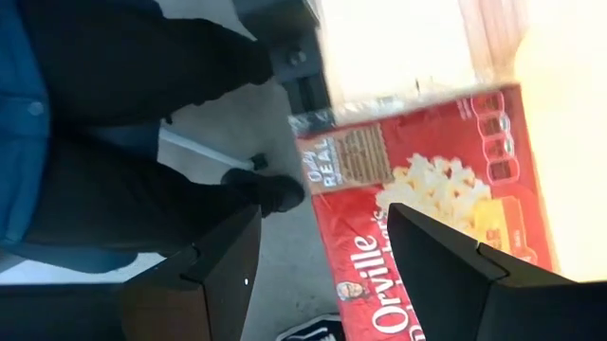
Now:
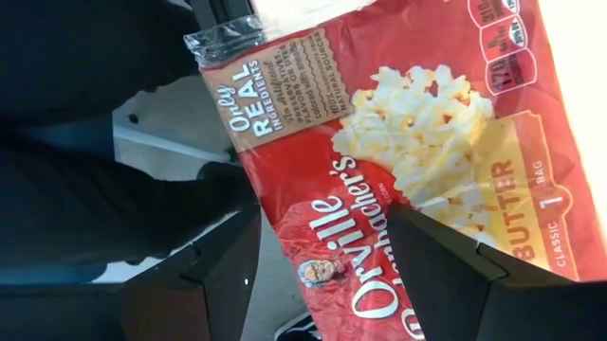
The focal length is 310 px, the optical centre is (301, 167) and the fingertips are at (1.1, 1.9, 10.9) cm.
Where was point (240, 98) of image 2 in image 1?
[318, 159]
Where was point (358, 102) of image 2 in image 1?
[396, 175]
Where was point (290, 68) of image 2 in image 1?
[355, 145]
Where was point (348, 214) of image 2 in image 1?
[380, 255]
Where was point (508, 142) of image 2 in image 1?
[498, 216]
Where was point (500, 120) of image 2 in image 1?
[493, 200]
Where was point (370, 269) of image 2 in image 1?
[390, 297]
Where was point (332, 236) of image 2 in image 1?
[365, 267]
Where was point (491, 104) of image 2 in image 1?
[489, 189]
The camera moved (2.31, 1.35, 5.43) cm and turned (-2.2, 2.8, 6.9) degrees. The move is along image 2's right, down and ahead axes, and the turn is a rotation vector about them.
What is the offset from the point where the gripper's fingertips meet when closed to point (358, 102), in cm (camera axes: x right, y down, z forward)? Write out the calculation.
Match in image 1: (396, 175)
Lens distortion: small
Without the rotation = (396, 175) rotated by (2.2, -2.8, -6.9) degrees = (379, 153)
Disparity in y = 153 − 102 = 51 px
Pixels from centre = 153 − 167 = -14 px
Depth = (focal length × move down − pixels from centre × move ahead) / disparity = (310 × 1.35 − (-14) × 5.43) / 51 = (418.5 − (-76.02)) / 51 = 494.52 / 51 = 9.7 cm
Right of the camera = (x − centre x) × depth / focal length = (358 − 301) × 9.7 / 310 = 1.8 cm
Down from the camera = (y − centre y) × depth / focal length = (102 − 167) × 9.7 / 310 = -2.0 cm
Offset = (right, down, depth) − fingertips = (1.8, -2.0, 9.7) − (1.1, 1.9, 10.9) = (0.7, -3.9, -1.2) cm
Between the fingers? no
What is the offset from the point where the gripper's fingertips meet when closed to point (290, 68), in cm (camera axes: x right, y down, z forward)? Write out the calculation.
Match in image 1: (355, 145)
Lens distortion: small
Without the rotation = (355, 145) rotated by (2.2, -2.8, -6.9) degrees = (336, 128)
Disparity in y = 128 − 68 = 60 px
Pixels from centre = 128 − 167 = -39 px
Depth = (focal length × move down − pixels from centre × move ahead) / disparity = (310 × 1.35 − (-39) × 5.43) / 60 = (418.5 − (-211.77)) / 60 = 630.27 / 60 = 10.5 cm
Right of the camera = (x − centre x) × depth / focal length = (290 − 301) × 10.5 / 310 = -0.4 cm
Down from the camera = (y − centre y) × depth / focal length = (68 − 167) × 10.5 / 310 = -3.4 cm
Offset = (right, down, depth) − fingertips = (-0.4, -3.4, 10.5) − (1.1, 1.9, 10.9) = (-1.5, -5.3, -0.4) cm
Between the fingers? no
